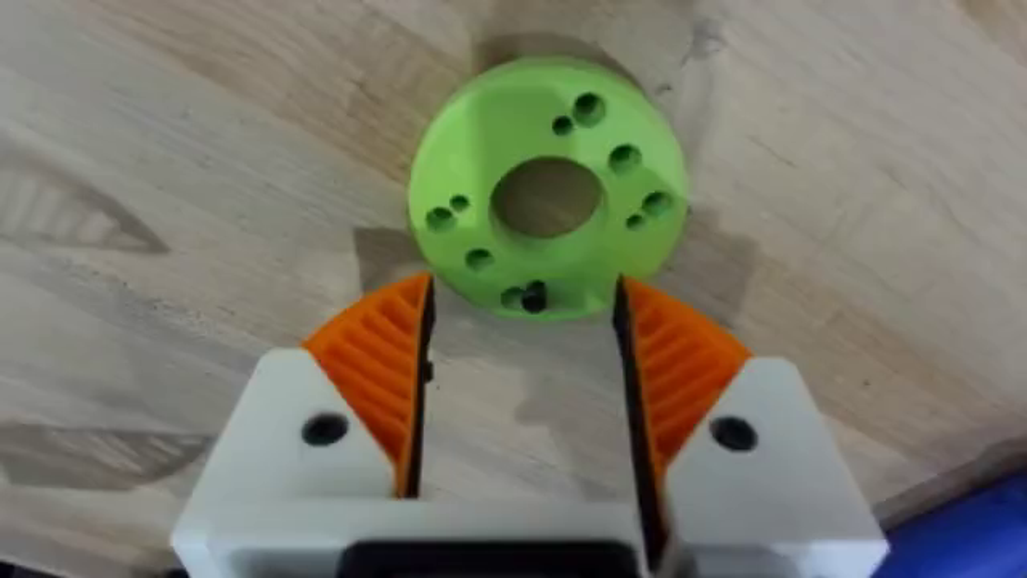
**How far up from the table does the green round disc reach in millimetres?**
20

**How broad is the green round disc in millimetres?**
87

